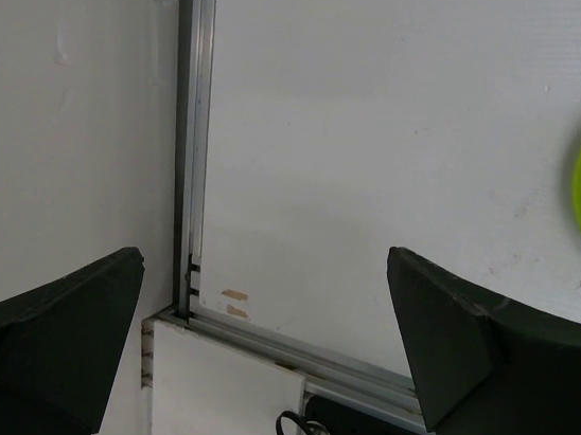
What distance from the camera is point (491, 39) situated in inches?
11.52

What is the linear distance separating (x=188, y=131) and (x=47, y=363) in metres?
0.408

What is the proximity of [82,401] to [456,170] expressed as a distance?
0.962ft

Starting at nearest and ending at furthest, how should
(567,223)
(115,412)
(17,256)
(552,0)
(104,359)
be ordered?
1. (104,359)
2. (552,0)
3. (567,223)
4. (17,256)
5. (115,412)

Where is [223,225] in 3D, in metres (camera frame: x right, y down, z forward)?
(-0.069, 0.009, 0.424)

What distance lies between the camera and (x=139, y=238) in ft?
1.533

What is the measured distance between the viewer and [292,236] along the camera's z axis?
15.41 inches

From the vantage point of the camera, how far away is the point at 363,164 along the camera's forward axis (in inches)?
13.77

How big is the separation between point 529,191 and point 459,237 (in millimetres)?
59

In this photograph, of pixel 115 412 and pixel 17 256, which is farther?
pixel 115 412

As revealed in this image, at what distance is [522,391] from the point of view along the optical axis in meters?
0.068

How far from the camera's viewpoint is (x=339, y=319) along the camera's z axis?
0.385 m

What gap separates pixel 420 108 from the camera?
1.058 ft

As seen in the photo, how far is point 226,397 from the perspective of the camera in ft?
1.502

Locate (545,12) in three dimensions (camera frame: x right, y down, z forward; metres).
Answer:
(0.169, -0.137, 0.276)

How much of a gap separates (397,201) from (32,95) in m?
0.308

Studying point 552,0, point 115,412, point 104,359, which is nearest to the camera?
point 104,359

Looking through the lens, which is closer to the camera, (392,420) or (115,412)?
(392,420)

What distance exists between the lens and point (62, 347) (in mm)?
93

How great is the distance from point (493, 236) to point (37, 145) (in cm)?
37.2

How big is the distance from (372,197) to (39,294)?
0.947ft

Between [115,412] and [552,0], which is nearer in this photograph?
[552,0]

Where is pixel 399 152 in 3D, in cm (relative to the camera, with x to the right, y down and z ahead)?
(8.7, -5.2, 33.6)
